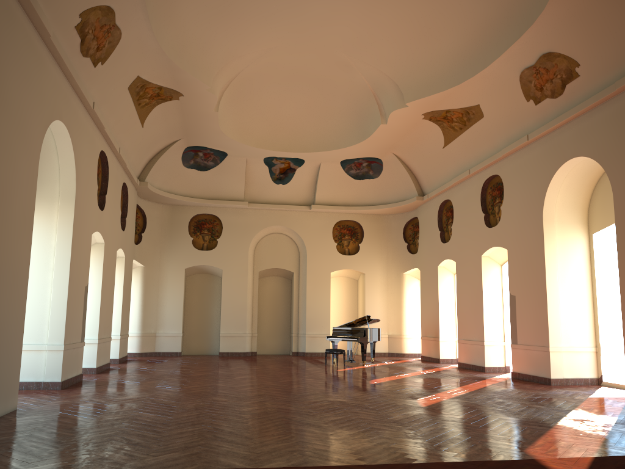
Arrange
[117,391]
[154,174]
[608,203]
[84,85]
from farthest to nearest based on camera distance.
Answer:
[154,174] > [608,203] > [84,85] > [117,391]

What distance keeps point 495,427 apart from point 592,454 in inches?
55.7

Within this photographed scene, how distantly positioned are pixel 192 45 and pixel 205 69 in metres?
0.74

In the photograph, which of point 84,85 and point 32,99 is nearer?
point 32,99

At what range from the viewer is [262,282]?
67.4 ft

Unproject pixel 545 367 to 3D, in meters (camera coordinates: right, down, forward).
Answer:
(4.93, 2.70, 11.46)

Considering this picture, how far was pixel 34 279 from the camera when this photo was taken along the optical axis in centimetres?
985

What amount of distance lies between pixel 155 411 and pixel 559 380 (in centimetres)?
824

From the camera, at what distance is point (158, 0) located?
10.3 meters

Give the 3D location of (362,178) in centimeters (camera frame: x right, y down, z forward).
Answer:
(180, -222, 1964)

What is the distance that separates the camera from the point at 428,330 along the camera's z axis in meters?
17.9

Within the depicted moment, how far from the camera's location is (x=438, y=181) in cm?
1722

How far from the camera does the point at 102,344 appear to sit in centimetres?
1306

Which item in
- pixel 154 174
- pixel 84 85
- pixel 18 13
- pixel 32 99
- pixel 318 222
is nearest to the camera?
pixel 18 13

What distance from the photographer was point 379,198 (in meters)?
19.8

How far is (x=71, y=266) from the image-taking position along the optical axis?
33.0 feet

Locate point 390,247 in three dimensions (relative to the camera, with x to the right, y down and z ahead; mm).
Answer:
(2964, 268, 20457)

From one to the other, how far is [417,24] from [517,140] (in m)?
3.56

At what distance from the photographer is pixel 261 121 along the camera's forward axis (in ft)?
56.9

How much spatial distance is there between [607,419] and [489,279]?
284 inches

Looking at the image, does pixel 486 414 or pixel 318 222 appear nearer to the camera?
pixel 486 414

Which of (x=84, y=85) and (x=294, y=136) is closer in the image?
(x=84, y=85)

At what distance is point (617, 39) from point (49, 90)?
938 centimetres
